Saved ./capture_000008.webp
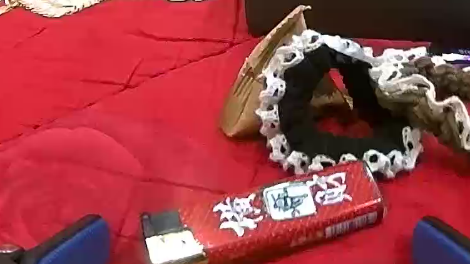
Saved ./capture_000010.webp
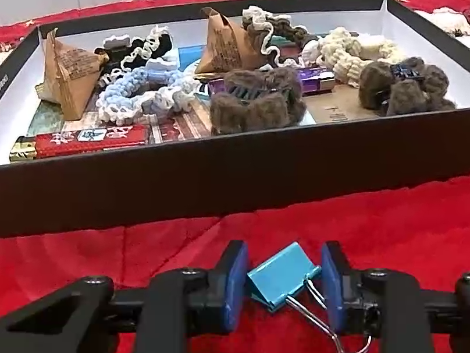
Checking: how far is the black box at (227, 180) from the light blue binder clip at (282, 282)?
Approximately 58mm.

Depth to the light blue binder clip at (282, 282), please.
The camera is 146mm from the light blue binder clip at (282, 282).

